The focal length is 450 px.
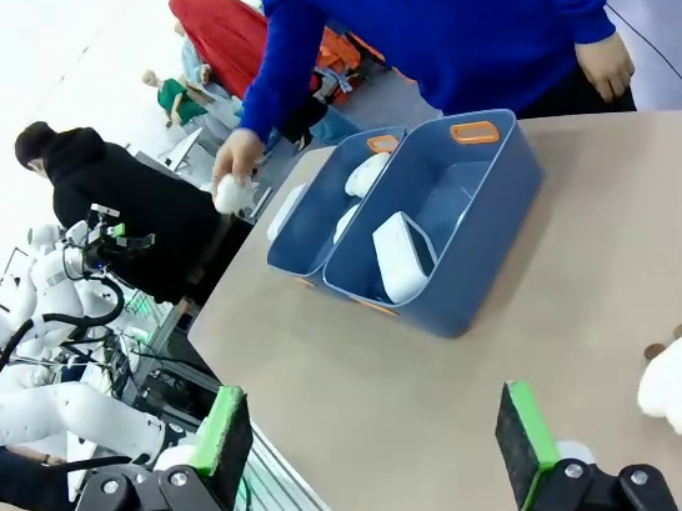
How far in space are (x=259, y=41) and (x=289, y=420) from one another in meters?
2.316

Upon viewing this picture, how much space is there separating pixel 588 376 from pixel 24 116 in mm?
4293

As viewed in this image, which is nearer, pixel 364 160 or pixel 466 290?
pixel 466 290

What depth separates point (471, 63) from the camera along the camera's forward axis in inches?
25.63

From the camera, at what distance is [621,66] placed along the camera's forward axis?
543 millimetres

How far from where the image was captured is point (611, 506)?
7.8cm

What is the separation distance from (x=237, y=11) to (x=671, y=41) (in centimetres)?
226.1

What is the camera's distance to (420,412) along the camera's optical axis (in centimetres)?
46.9

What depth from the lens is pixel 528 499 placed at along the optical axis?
0.309 ft

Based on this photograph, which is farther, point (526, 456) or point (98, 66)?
point (98, 66)

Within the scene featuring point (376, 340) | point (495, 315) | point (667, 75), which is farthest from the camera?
point (667, 75)

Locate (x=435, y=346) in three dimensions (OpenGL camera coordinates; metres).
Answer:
(0.110, -0.106, -0.511)

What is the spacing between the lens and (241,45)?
2.365m

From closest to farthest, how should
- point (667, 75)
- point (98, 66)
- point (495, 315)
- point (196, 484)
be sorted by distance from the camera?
point (196, 484), point (495, 315), point (667, 75), point (98, 66)

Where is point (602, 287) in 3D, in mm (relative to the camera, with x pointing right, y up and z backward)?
(256, -30, -390)

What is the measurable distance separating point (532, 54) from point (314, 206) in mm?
453

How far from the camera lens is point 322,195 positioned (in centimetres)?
80.7

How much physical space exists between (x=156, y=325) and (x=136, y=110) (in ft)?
8.474

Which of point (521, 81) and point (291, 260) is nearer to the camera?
point (521, 81)

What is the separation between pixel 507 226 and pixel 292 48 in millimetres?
530

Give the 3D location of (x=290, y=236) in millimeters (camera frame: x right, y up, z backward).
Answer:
(-88, 33, -782)

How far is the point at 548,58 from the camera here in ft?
2.013

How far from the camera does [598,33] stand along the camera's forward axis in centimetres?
51.6
